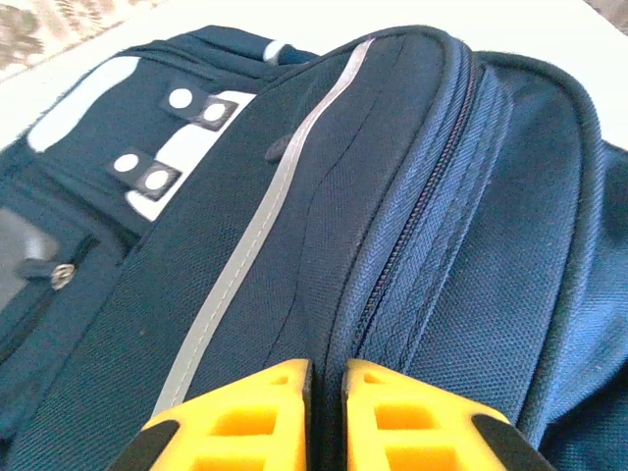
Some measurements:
### Which direction, right or left, would you tug the zipper at (454, 137) to get it farther from the middle of the image?
right

### Scanning the photo from its left edge to its right, does the centre come before or after the zipper at (454, 137)?
before

